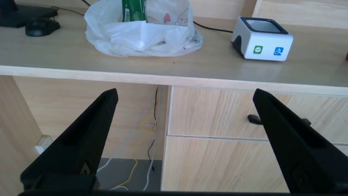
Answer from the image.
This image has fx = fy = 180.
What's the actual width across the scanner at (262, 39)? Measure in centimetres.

Roughly 13.0 centimetres

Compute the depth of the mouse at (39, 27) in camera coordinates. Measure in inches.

Roughly 16.2 inches

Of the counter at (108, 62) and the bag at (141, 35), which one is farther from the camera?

The counter

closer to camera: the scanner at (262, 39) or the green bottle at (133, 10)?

The scanner

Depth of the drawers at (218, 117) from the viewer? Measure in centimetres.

Roughly 35.8 centimetres

